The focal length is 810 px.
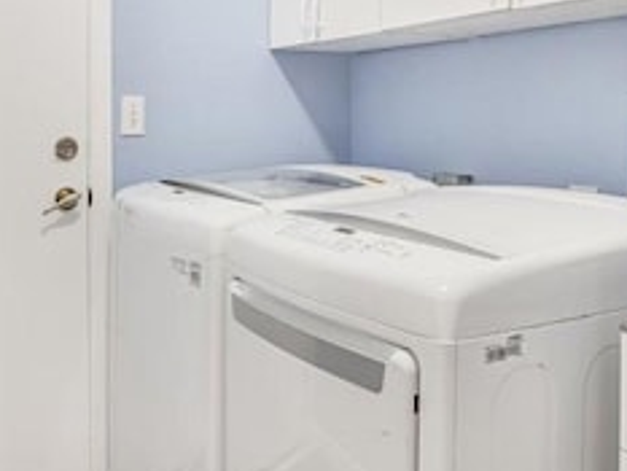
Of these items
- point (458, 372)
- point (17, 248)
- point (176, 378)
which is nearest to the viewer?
point (458, 372)

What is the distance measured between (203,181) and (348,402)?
1.01 meters

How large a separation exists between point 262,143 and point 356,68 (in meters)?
0.44

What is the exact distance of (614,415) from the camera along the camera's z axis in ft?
4.66

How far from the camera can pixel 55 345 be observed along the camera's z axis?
7.72ft

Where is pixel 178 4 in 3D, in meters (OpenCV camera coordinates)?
(-0.43, -0.73, 2.44)

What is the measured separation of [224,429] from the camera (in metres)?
1.77

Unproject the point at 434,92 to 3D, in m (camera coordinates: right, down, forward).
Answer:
(0.36, -0.44, 2.44)

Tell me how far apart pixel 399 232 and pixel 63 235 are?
1214 millimetres

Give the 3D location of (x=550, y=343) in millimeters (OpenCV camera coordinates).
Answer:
(363, 157, 1307)

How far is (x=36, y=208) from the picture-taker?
2.28m

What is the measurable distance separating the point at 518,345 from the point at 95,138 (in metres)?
1.49

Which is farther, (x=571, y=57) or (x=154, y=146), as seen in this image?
(x=154, y=146)

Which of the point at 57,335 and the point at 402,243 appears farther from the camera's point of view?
the point at 57,335

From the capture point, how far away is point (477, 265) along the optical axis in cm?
126

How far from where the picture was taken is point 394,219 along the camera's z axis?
1.57 m

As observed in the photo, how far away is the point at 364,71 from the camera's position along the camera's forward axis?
2748 millimetres

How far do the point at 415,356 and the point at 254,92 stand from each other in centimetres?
157

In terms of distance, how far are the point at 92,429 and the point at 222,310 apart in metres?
0.92

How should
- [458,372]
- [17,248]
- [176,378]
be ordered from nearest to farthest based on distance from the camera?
[458,372], [176,378], [17,248]

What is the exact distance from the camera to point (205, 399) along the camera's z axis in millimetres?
1791

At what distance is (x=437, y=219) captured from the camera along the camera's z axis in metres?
1.55
